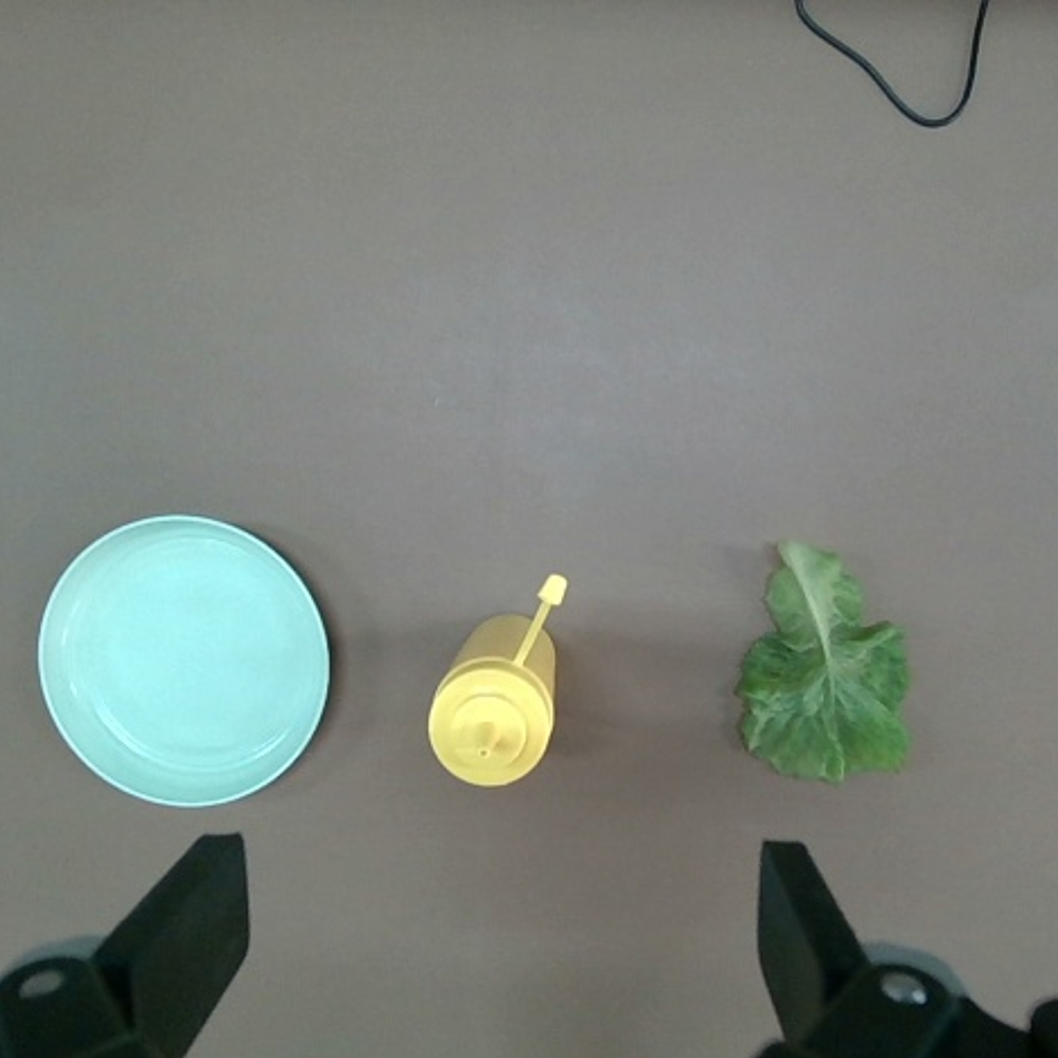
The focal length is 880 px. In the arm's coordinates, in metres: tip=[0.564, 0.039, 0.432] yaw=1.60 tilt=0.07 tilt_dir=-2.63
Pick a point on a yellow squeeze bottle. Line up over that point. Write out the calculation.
Yellow squeeze bottle: pixel (490, 720)
Spot straight below the gripper: (569, 600)
Error right in the picture ≈ -0.035 m
Error up in the picture ≈ -0.040 m
Picture right, in the arm's axes = (cos(yaw), sin(yaw)) = (cos(1.60), sin(1.60)) = (-0.029, 1.000)
Picture up, in the arm's axes = (-sin(yaw), cos(yaw)) = (-1.000, -0.029)
Move = error right * picture right + error up * picture up = -0.035 * (-0.029, 1.000) + (-0.040) * (-1.000, -0.029) = (0.041, -0.034) m
New position = tip + move = (0.564, 0.039) + (0.041, -0.034) = (0.605, 0.005) m
Distance to move = sqrt(0.041^2 + (-0.034)^2) = 0.053 m
Lined up before moving (within 0.02 m)? 0.053 >= 0.02, so no
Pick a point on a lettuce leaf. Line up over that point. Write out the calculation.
Lettuce leaf: pixel (822, 686)
Spot straight below the gripper: (569, 600)
Error right in the picture ≈ 0.166 m
Error up in the picture ≈ -0.056 m
Picture right, in the arm's axes = (cos(yaw), sin(yaw)) = (cos(1.60), sin(1.60)) = (-0.029, 1.000)
Picture up, in the arm's axes = (-sin(yaw), cos(yaw)) = (-1.000, -0.029)
Move = error right * picture right + error up * picture up = 0.166 * (-0.029, 1.000) + (-0.056) * (-1.000, -0.029) = (0.051, 0.168) m
New position = tip + move = (0.564, 0.039) + (0.051, 0.168) = (0.615, 0.207) m
Distance to move = sqrt(0.051^2 + 0.168^2) = 0.176 m
Lined up before moving (within 0.02 m)? 0.176 >= 0.02, so no
